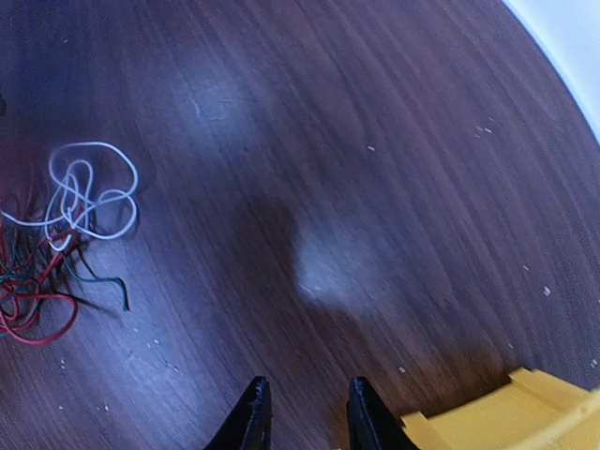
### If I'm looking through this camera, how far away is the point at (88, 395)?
17.5 cm

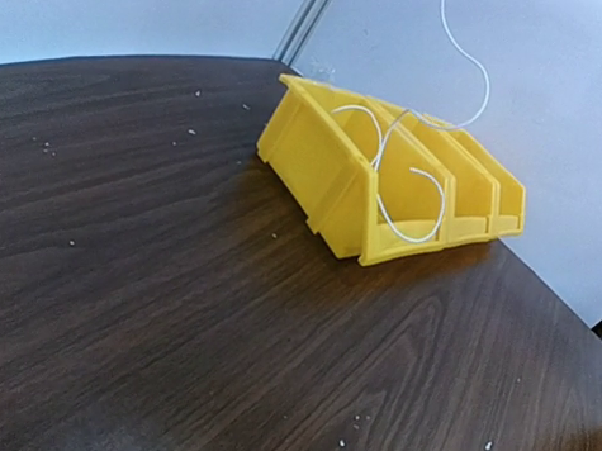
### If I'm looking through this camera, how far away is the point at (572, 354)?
42.2 cm

